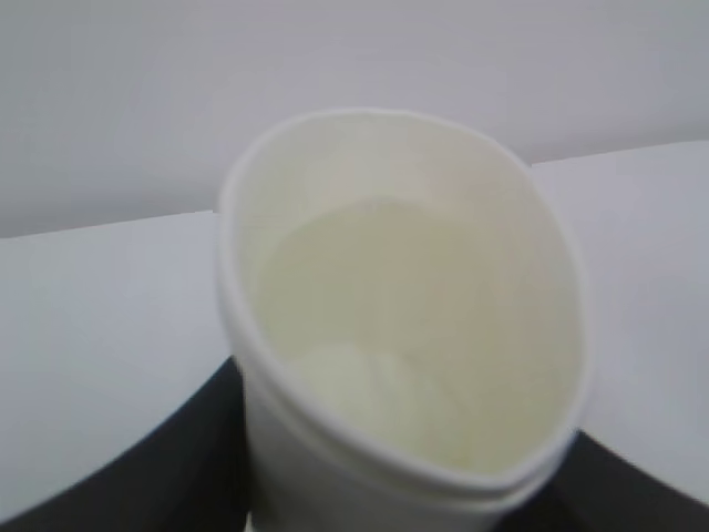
Figure out whether the spot at pixel (105, 333) or the spot at pixel (291, 72) is nearer the camera.
The spot at pixel (105, 333) is nearer the lens.
camera to the spot at pixel (81, 67) longer than camera to the spot at pixel (393, 78)?
no
Based on this photo, what's the distance between the spot at pixel (461, 120) and the spot at pixel (105, 333)? (Unit: centimeters) Round it.
It comes to 22 cm.
Does the spot at pixel (63, 177) or the spot at pixel (3, 49) sit farther from the camera?
The spot at pixel (63, 177) is further away.
Say how far the spot at pixel (63, 177) is from the spot at pixel (3, 49). (Unit: centimeters) Round it.
The distance is about 6 cm.
Estimate the true distance between the spot at pixel (81, 67) and the spot at pixel (291, 72). (Unit: centimeters) Round it.
Around 9 cm.
Tell me if the spot at pixel (461, 120) is nearer to the camera than 20 cm.
no
